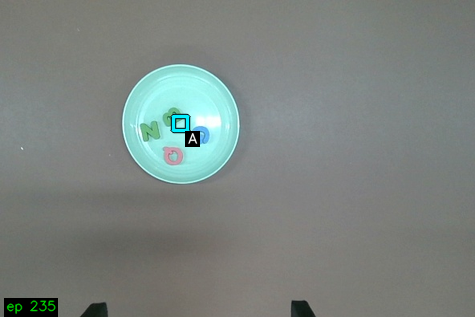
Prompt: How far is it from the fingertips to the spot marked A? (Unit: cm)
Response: 42.6

